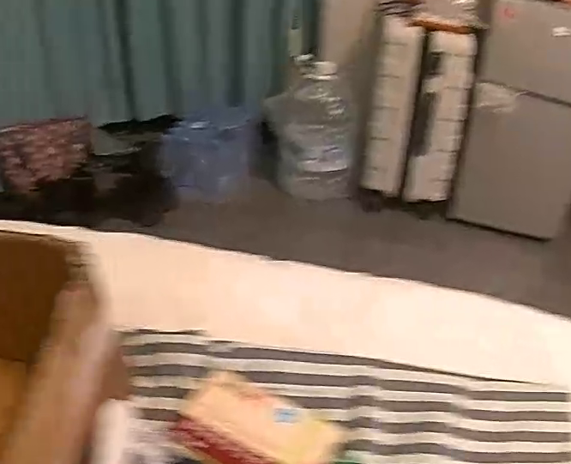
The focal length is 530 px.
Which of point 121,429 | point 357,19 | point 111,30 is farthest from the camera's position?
point 111,30

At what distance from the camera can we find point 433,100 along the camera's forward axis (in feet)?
4.856

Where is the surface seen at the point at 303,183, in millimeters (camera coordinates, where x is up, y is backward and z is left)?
(161, -1756, -61)

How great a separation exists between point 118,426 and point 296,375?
0.521 ft

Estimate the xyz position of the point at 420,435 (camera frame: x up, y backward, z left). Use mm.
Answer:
(-144, -355, -100)

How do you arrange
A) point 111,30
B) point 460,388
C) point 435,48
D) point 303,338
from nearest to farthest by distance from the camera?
point 460,388 → point 303,338 → point 435,48 → point 111,30

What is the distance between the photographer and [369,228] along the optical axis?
5.453ft

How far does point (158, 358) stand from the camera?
15.72 inches

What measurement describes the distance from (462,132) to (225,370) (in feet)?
4.447

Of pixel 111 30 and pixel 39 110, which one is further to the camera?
pixel 111 30

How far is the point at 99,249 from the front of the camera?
53.1 centimetres

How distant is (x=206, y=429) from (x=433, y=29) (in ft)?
4.480

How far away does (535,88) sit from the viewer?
4.557 feet

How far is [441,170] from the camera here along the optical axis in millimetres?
1609

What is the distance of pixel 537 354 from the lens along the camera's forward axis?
42.9 centimetres

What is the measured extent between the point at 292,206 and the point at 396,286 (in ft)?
4.109

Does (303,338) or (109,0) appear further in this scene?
(109,0)

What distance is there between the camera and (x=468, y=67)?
4.627 feet

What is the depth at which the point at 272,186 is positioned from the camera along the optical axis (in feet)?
5.989

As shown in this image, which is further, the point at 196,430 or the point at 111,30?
the point at 111,30

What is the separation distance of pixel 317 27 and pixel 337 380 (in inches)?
66.52

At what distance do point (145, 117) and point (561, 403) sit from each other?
2128 millimetres

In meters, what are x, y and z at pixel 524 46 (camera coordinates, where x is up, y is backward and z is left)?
(0.557, -1.336, -0.663)
